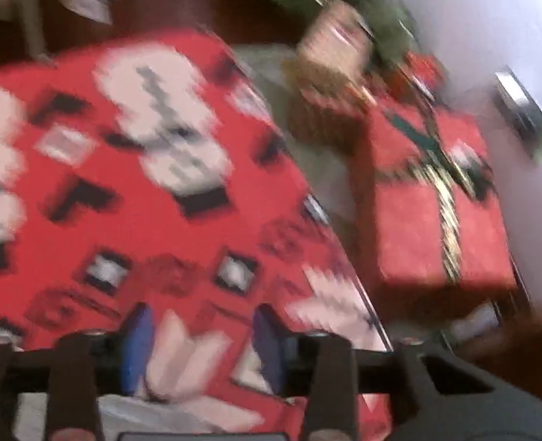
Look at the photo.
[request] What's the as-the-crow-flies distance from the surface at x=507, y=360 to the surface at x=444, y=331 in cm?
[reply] 31.6 cm
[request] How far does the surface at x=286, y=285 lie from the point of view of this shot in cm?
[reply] 23.9 cm
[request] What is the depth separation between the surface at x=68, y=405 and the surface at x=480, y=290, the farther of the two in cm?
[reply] 57.5 cm
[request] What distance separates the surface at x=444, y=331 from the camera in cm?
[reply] 78.5 cm
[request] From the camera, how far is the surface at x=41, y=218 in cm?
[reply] 21.9 cm
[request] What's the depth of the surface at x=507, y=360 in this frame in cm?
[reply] 47.4 cm
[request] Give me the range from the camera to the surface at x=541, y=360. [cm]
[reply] 43.2 cm
